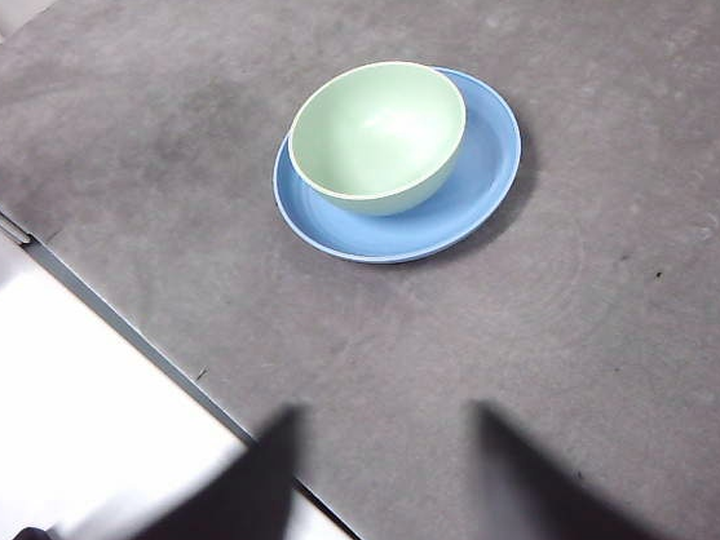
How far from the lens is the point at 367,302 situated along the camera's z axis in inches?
16.93

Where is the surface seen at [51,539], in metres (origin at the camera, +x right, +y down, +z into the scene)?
(-0.204, 0.179, 0.392)

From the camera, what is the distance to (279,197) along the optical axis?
1.550ft

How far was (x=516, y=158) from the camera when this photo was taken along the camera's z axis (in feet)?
1.448

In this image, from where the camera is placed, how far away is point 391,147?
0.488 m

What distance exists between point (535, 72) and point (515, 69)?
1.9 cm

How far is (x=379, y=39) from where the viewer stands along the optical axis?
1.908 ft

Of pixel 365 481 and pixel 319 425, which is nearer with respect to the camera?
pixel 365 481

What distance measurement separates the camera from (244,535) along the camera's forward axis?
0.079 metres

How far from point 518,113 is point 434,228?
0.445ft

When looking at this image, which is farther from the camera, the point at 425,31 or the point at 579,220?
the point at 425,31

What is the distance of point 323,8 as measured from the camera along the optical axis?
626mm

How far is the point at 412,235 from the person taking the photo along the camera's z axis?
0.443m

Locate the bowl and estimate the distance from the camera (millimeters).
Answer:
(379,136), 492 millimeters

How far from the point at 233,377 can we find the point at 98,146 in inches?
12.06

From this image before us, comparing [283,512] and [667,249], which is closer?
[283,512]

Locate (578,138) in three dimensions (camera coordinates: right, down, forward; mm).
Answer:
(174, -105, 462)

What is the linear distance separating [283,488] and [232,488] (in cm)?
1.2
